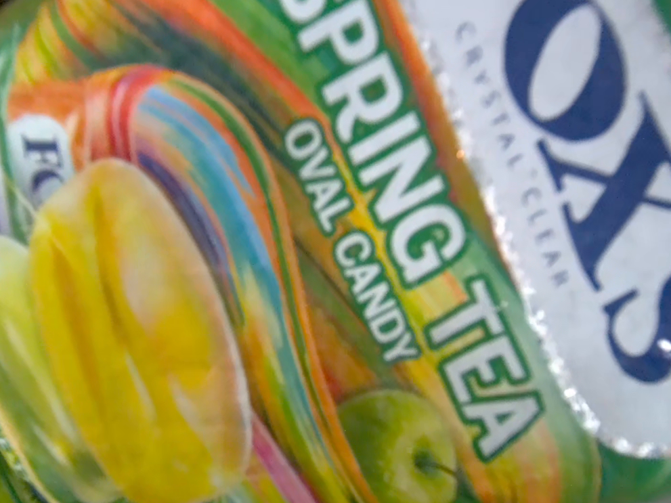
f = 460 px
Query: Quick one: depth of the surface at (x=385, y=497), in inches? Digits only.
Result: 2.7
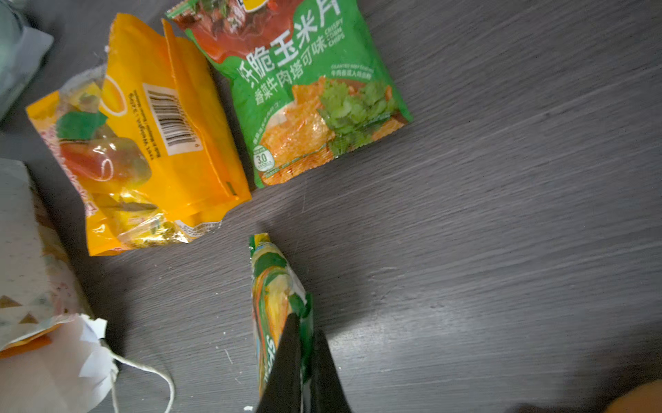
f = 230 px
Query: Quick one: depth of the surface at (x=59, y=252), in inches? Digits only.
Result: 10.9
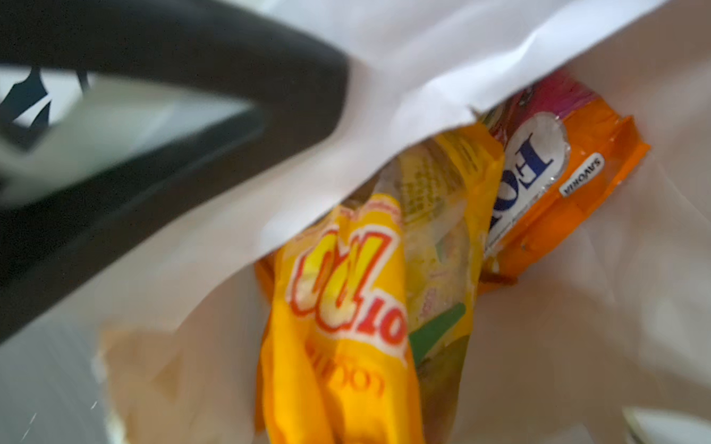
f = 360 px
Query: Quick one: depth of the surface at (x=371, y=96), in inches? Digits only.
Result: 2.5
